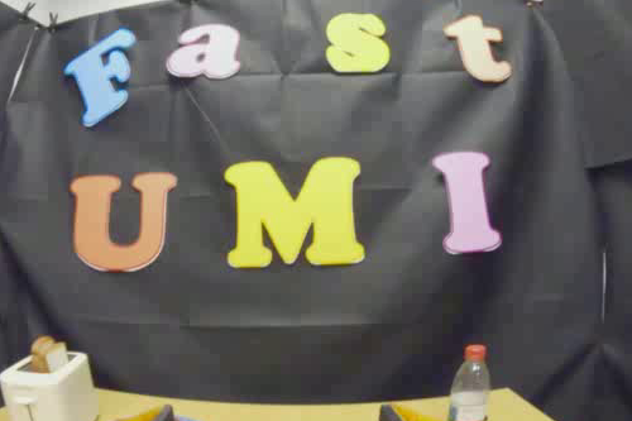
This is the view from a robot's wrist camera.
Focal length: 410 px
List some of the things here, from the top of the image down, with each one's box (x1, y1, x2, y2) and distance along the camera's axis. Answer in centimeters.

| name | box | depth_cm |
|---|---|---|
| colorful foam letter | [326, 13, 391, 73] | 110.9 |
| colorful foam letter | [444, 14, 512, 82] | 107.1 |
| colorful foam letter | [167, 24, 240, 80] | 114.4 |
| colorful foam letter | [64, 28, 137, 126] | 116.7 |
| colorful foam letter | [431, 152, 503, 254] | 103.7 |
| colorful foam letter | [225, 157, 365, 268] | 108.6 |
| colorful foam letter | [71, 172, 177, 272] | 111.6 |

